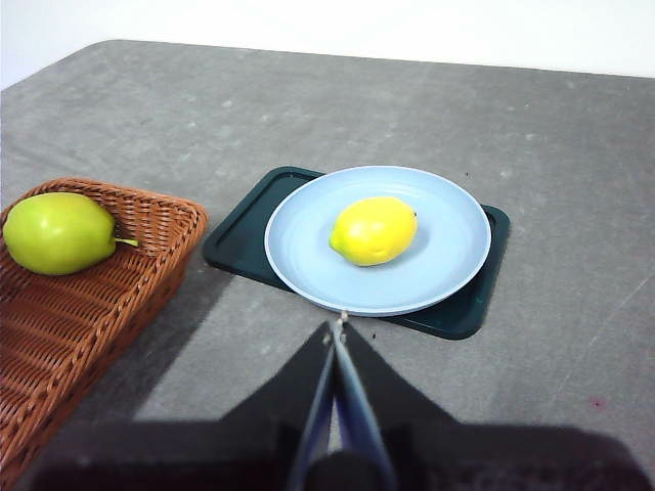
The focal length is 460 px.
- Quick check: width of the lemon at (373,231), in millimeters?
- Width-wise, the lemon at (373,231) comes in at 71 mm.
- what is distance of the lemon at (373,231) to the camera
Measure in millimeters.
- The depth of the lemon at (373,231) is 371 mm.
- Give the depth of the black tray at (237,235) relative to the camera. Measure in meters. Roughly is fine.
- The range from the camera to the black tray at (237,235) is 0.46 m.
